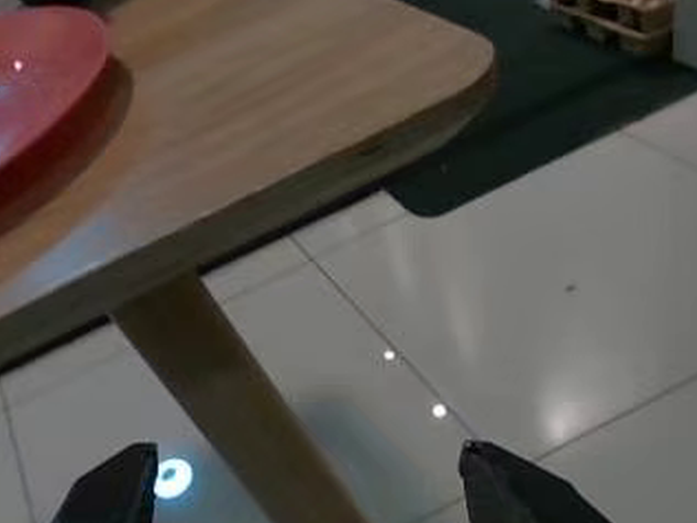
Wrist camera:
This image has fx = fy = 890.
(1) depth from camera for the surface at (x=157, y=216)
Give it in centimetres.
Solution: 27 cm
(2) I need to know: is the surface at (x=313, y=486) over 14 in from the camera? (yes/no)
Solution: yes
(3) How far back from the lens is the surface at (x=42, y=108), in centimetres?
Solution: 36 cm
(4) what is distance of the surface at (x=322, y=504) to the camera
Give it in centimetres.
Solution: 48 cm
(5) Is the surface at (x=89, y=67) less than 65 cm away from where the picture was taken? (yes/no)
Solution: yes
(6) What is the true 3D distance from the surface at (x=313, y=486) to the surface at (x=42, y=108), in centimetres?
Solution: 24 cm
